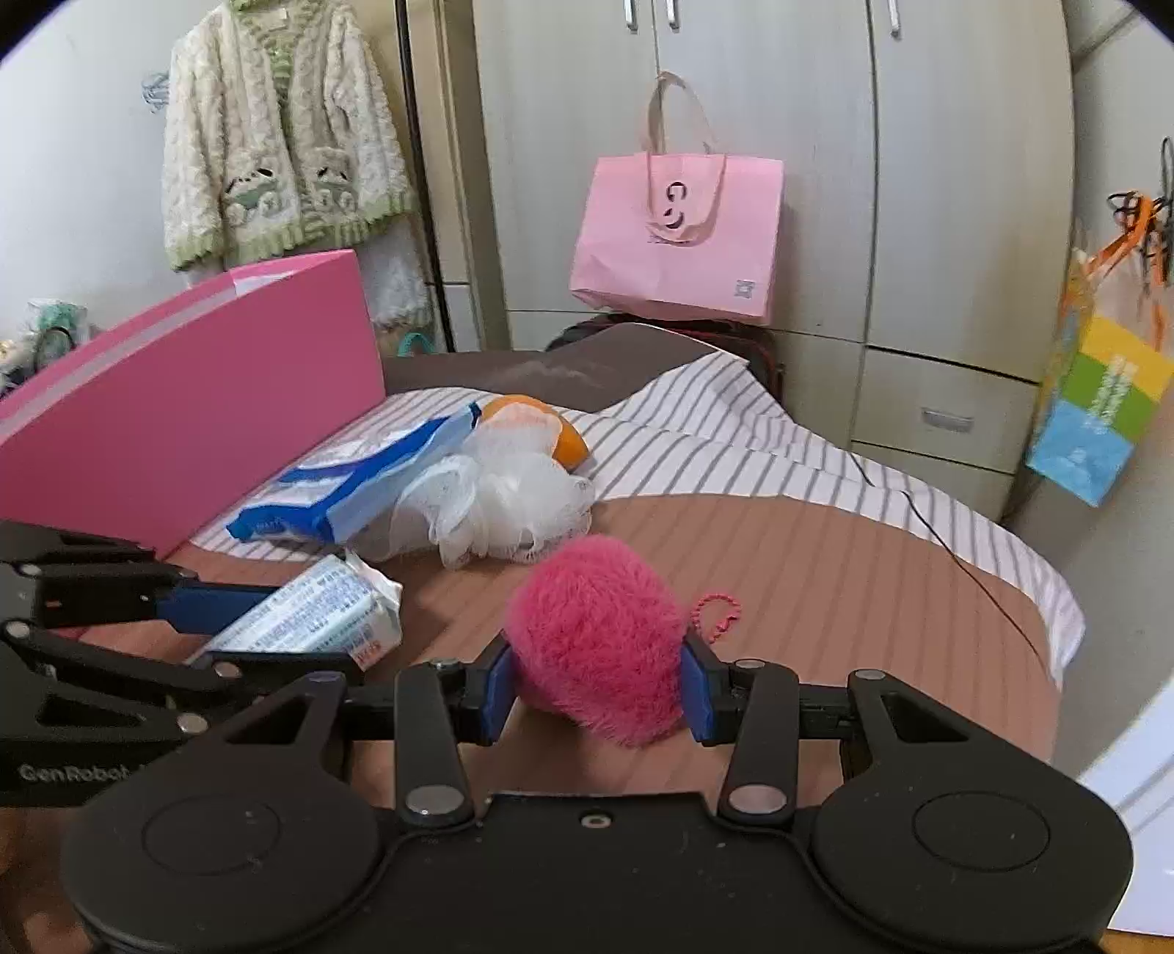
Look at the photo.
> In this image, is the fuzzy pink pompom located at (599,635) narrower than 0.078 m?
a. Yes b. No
a. Yes
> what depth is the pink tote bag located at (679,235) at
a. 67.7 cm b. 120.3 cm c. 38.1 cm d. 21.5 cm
a. 67.7 cm
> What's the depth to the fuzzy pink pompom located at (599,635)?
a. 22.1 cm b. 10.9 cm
b. 10.9 cm
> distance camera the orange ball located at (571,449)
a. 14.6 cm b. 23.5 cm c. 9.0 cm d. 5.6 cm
b. 23.5 cm
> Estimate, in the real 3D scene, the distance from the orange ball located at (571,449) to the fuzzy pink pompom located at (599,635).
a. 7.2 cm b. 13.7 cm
b. 13.7 cm
